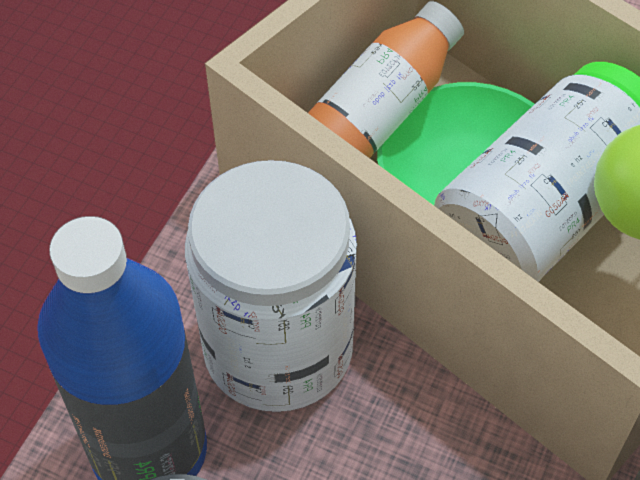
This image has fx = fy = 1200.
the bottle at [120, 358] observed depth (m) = 0.53
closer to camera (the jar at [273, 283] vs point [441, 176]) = jar at [273, 283]
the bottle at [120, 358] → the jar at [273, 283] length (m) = 0.09
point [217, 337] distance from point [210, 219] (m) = 0.07
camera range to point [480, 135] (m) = 0.78
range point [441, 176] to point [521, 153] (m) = 0.12
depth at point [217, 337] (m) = 0.63
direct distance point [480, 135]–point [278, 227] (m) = 0.23
